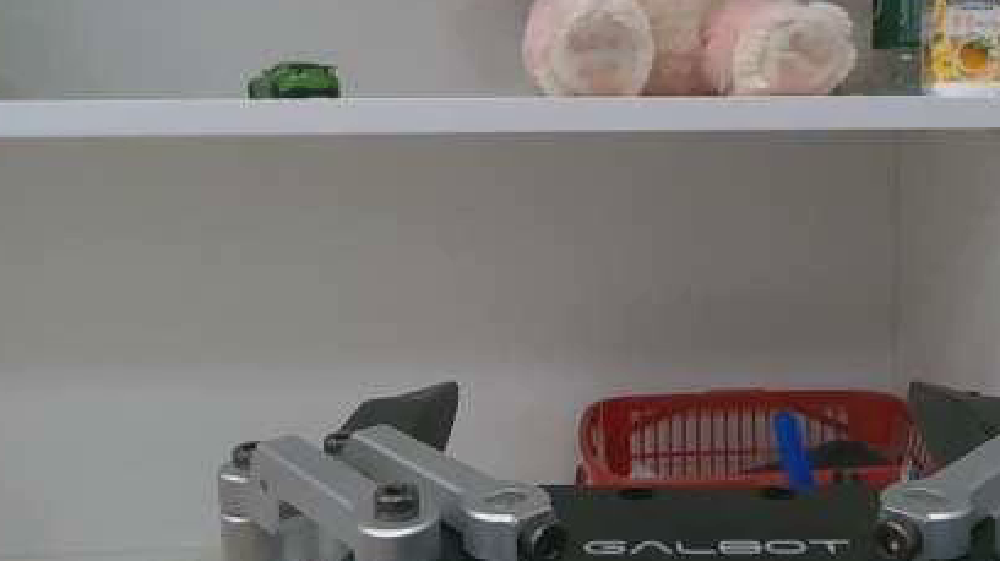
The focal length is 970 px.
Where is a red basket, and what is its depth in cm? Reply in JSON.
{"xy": [707, 437], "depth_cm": 76.4}
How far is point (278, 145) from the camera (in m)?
0.737
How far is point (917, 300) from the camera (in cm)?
73.2
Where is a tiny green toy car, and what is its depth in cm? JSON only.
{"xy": [297, 79], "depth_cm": 58.4}
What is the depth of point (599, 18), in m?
0.528
